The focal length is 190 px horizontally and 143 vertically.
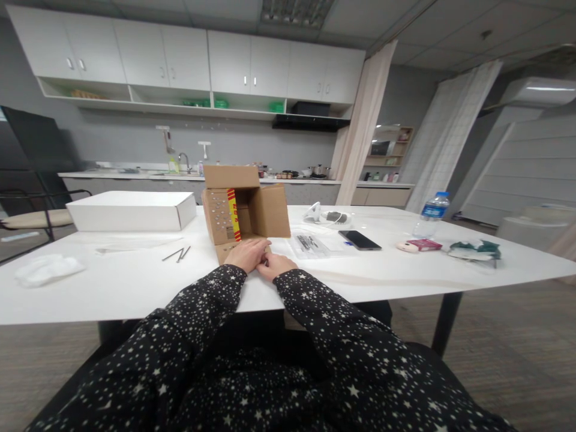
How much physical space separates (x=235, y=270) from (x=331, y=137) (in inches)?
117.00

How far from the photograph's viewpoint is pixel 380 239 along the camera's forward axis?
70.8 cm

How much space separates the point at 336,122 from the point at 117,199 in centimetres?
255.7

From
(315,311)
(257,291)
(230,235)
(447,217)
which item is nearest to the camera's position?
(315,311)

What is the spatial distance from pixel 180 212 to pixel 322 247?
532 mm

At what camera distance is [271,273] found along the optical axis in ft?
1.315

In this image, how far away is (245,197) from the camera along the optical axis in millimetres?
674

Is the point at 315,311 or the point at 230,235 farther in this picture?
the point at 230,235

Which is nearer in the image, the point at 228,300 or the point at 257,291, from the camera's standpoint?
the point at 228,300

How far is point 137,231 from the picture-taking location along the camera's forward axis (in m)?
0.665

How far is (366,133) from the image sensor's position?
2167mm

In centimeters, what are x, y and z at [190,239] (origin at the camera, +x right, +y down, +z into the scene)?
(-33.3, 10.9, 61.1)

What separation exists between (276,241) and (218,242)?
21.1cm

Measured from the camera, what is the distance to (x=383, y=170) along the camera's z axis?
3.437 metres

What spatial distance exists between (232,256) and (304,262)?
0.199 metres

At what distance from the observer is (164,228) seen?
0.652m

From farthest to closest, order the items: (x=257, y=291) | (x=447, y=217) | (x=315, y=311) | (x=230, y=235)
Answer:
1. (x=447, y=217)
2. (x=230, y=235)
3. (x=257, y=291)
4. (x=315, y=311)

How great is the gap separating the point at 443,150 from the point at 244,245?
320.5 cm

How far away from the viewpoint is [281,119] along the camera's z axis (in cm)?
218.7

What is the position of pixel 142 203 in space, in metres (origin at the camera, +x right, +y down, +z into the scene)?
(-0.520, -0.061, 0.631)

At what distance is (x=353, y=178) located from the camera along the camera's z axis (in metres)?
2.406

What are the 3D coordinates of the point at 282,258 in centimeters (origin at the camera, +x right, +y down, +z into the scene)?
(-1.4, 13.2, 43.2)

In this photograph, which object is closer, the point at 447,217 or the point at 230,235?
the point at 230,235
